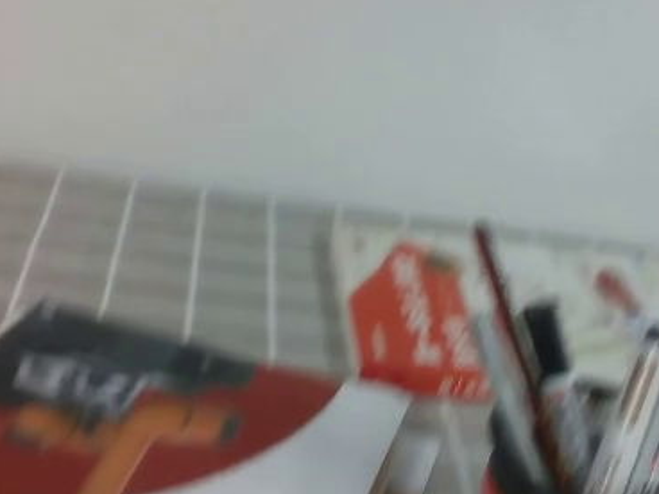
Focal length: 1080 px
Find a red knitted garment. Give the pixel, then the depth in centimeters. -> not in this picture
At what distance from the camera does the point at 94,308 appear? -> 63.0 cm
